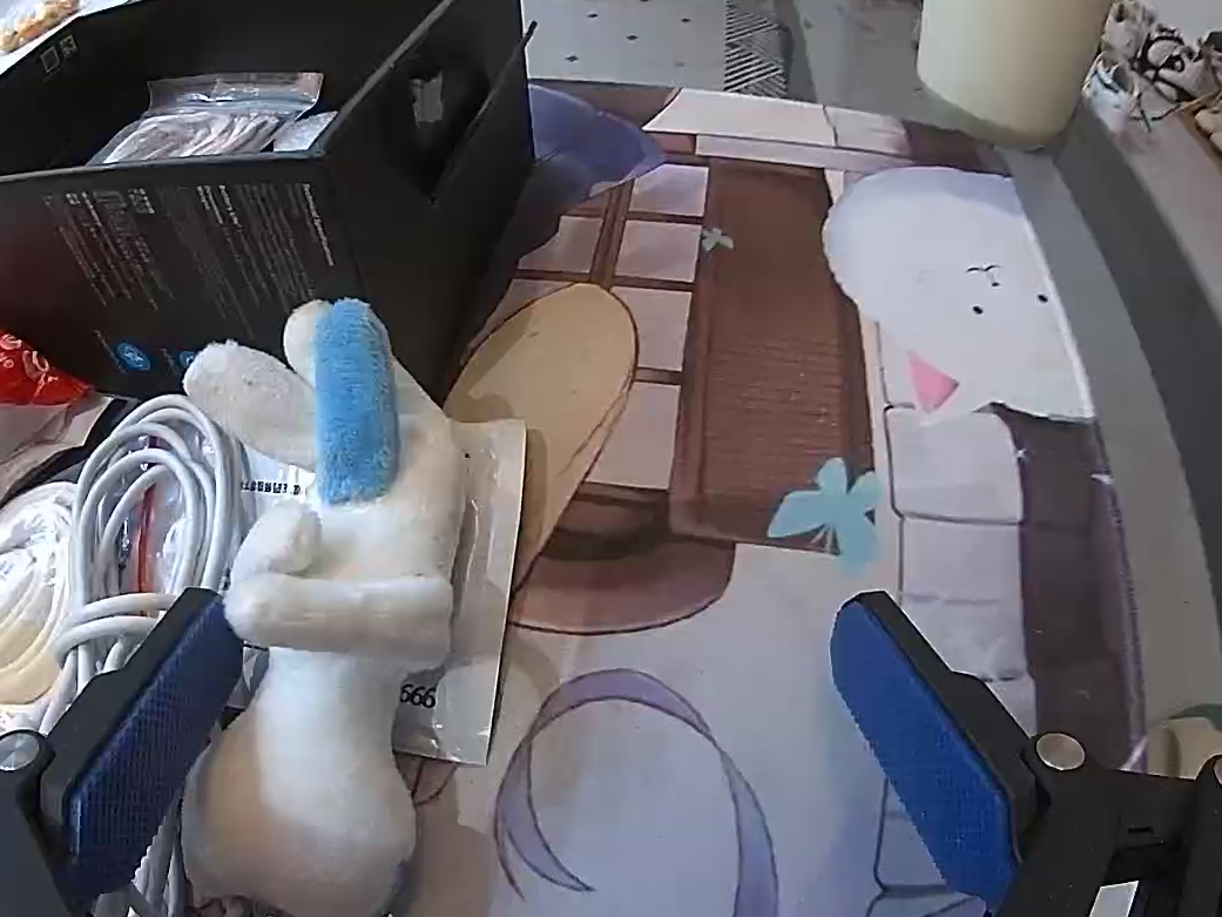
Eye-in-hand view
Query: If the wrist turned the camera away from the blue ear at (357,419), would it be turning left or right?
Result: Right
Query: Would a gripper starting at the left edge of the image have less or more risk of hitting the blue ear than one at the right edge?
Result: More
